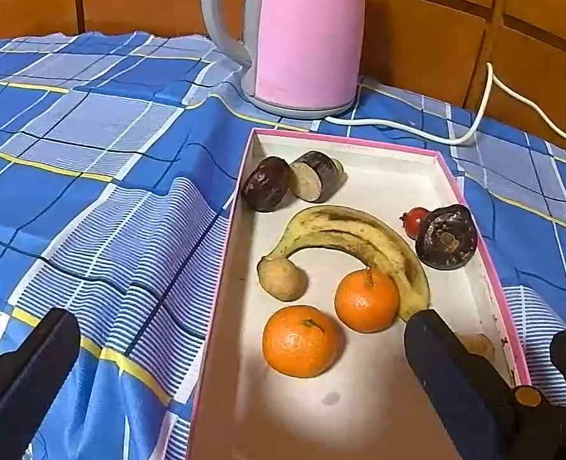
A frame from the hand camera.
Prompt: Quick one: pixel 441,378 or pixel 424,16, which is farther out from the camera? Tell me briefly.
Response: Pixel 424,16 is deeper.

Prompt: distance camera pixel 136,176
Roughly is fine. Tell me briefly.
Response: Maybe 33 centimeters.

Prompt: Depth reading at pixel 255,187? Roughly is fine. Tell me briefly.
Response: I'd say 29 centimeters.

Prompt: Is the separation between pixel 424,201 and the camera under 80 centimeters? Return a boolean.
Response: True

